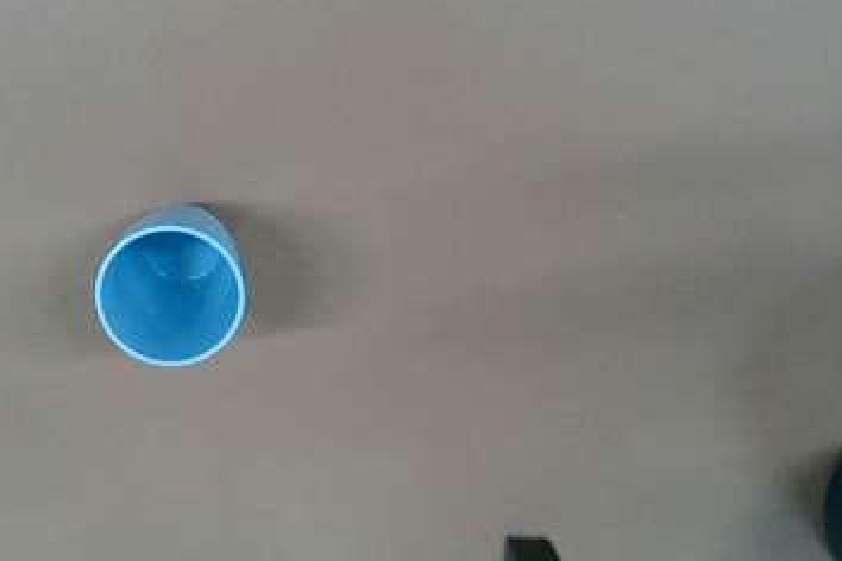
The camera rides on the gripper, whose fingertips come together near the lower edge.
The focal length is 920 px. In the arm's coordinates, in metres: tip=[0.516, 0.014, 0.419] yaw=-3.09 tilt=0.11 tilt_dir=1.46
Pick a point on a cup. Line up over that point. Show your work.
Cup: pixel (170, 291)
Spot straight below the gripper: (288, 165)
Offset right in the picture ≈ -0.074 m
Offset up in the picture ≈ -0.076 m
Picture right, in the arm's axes = (cos(yaw), sin(yaw)) = (cos(-3.09), sin(-3.09)) = (-0.999, -0.052)
Picture up, in the arm's axes = (-sin(yaw), cos(yaw)) = (0.052, -0.999)
Move = offset right × picture right + offset up × picture up = -0.074 × (-0.999, -0.052) + (-0.076) × (0.052, -0.999) = (0.070, 0.080) m
Goal = tip + move = (0.516, 0.014) + (0.070, 0.080) = (0.586, 0.094) m
Distance to move = √(0.070² + 0.080²) = 0.106 m
Lined up to begin with (within 0.02 m)? 0.106 ≥ 0.02, so no
